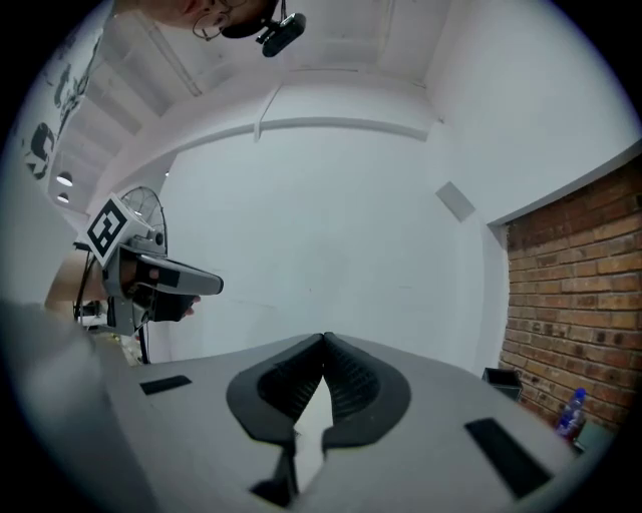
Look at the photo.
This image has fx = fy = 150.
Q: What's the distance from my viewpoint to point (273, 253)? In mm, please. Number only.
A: 840
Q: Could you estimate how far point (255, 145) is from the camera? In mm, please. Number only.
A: 1012
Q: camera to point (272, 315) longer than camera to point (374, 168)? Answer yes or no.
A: no
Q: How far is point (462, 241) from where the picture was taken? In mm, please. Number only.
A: 772
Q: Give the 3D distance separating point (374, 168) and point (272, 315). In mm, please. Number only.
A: 1108
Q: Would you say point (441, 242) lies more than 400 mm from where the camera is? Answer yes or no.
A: yes
